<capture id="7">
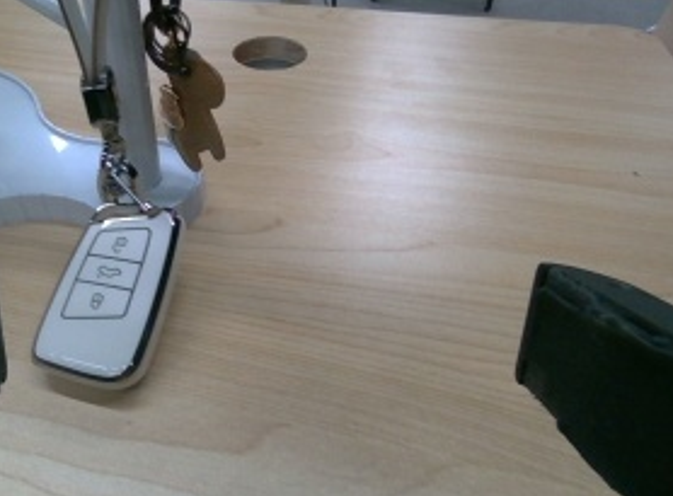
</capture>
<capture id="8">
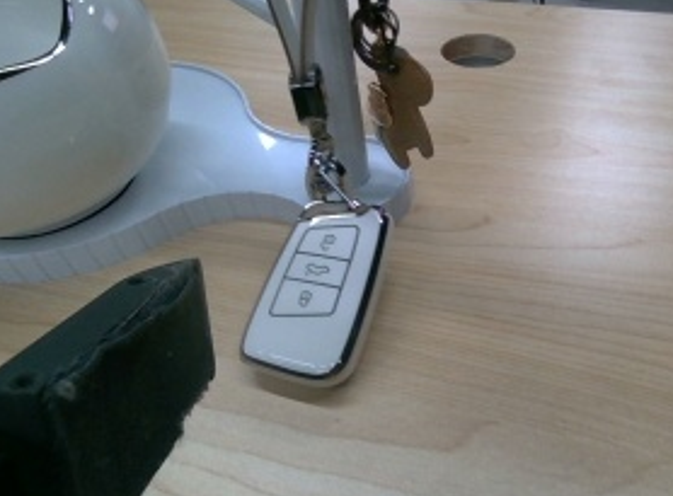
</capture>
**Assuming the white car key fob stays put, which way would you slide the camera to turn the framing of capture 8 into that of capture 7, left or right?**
right

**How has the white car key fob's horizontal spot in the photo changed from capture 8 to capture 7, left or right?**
left

